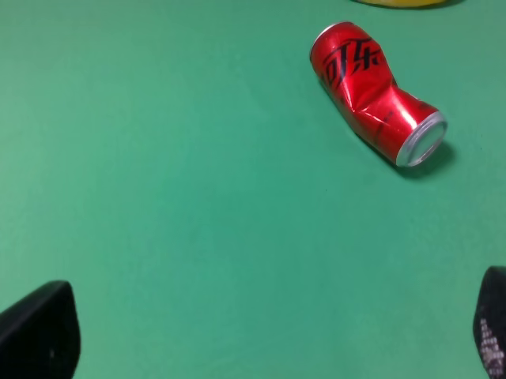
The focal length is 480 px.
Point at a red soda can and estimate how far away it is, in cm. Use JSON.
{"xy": [405, 128], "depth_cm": 37.3}
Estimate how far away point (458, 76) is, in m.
0.468
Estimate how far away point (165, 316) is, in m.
0.351
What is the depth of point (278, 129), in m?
0.441
